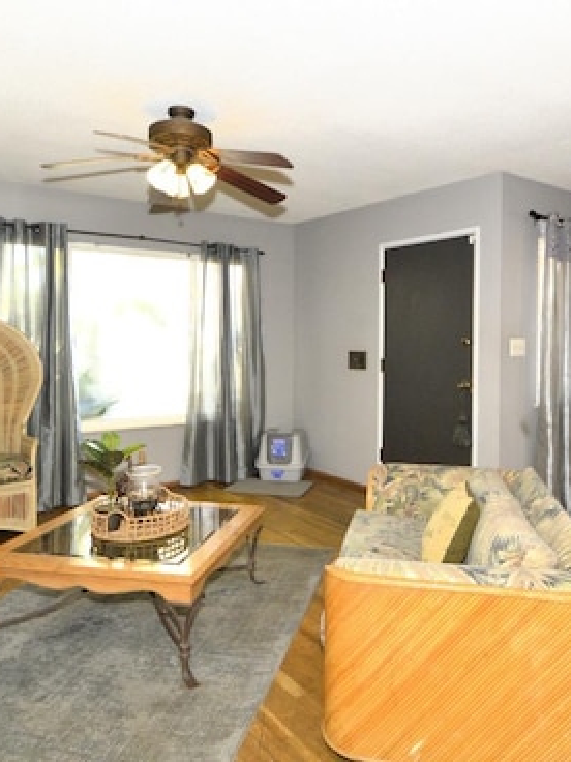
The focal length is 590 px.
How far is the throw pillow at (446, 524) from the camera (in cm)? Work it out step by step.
Edges: (463, 482), (439, 563)
True size ≈ 29.5 cm
Size in pixels = √((463 − 439)² + (563 − 482)²) = 84 px
Depth = focal length × true size / size in pixels = 590 × 29.5 / 84 = 207.2 cm
